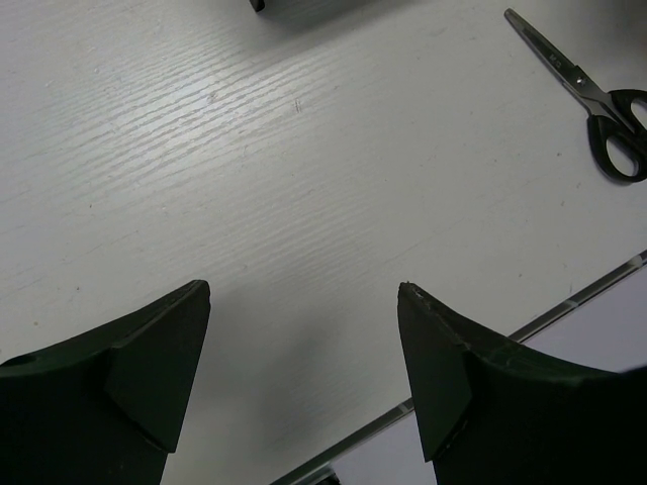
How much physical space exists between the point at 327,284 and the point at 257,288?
1.70 inches

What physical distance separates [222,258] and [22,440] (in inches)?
6.80

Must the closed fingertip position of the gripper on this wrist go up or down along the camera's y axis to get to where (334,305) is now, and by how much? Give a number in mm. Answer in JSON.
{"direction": "down", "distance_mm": 20}

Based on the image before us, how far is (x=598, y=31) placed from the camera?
0.275m

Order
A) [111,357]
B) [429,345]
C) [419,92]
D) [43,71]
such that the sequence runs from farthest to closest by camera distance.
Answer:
[419,92], [43,71], [429,345], [111,357]

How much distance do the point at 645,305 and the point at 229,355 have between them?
0.318m

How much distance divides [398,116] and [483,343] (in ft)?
0.626

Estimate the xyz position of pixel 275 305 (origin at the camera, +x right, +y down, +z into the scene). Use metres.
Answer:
(-0.024, 0.036, 0.241)

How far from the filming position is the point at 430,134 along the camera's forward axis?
0.253 m

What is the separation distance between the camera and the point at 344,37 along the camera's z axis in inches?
9.24

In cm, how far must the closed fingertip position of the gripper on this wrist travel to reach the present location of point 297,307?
9.7

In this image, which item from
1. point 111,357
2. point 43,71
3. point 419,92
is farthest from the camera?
point 419,92

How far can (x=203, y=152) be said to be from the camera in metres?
0.223

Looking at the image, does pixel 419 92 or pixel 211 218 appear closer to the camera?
pixel 211 218

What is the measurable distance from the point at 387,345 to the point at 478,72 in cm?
18.8

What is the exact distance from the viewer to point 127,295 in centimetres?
22.1

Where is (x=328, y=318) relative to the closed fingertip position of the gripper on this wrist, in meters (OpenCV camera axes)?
(0.013, 0.029, 0.100)

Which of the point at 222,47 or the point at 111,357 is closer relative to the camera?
the point at 111,357

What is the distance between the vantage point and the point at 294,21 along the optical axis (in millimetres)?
227

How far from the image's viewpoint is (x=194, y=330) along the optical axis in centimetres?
13.5

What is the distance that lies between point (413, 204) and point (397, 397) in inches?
5.10

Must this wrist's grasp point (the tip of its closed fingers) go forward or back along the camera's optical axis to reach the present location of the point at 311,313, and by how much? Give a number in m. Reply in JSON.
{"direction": "forward", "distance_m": 0.097}

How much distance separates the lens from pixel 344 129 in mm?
240

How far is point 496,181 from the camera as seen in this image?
0.268 metres

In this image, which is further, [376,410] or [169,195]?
[376,410]

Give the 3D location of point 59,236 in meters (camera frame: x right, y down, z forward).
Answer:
(-0.137, -0.005, 0.210)

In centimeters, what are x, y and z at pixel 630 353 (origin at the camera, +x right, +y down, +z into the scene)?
(24.7, 8.4, 30.9)
